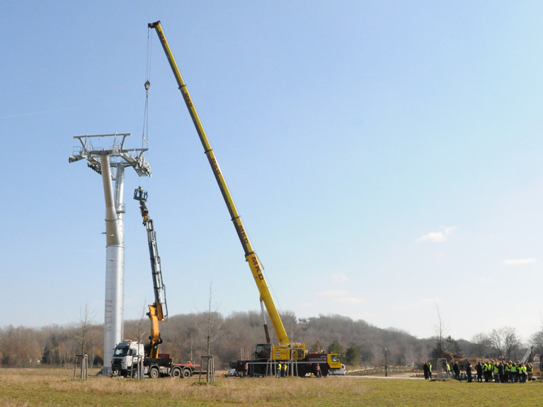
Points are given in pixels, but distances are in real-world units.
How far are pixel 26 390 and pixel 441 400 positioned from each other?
63.0ft

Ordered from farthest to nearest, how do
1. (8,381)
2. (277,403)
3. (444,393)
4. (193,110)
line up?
(193,110) → (8,381) → (444,393) → (277,403)

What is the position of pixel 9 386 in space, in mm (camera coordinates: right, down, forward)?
(-13562, 9492, 25312)

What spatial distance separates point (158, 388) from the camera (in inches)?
951

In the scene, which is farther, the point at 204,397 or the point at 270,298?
the point at 270,298

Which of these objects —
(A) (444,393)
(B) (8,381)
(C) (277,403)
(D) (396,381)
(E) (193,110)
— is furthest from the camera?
(E) (193,110)

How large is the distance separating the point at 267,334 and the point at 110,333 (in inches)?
535

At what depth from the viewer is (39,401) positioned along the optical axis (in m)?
18.5

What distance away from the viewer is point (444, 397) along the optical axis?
21.9 meters

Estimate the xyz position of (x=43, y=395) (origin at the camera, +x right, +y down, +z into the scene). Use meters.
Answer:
(-9.90, 8.33, 21.28)

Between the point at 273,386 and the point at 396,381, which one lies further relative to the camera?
the point at 396,381

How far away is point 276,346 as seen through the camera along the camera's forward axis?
38.6 m

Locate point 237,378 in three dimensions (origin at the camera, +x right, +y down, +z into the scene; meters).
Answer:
(-2.55, 13.05, 36.41)

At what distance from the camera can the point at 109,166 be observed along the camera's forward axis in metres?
43.0

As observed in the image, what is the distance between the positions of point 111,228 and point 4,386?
18.7 m

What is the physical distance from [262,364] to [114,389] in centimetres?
1757

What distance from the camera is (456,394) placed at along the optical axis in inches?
928

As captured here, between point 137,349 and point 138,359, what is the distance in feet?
9.78

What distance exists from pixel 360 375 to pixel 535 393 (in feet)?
87.6

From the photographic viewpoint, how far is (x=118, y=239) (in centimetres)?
4256

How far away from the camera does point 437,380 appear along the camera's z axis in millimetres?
35312

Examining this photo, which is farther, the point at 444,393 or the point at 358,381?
the point at 358,381

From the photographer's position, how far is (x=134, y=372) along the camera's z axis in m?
35.8
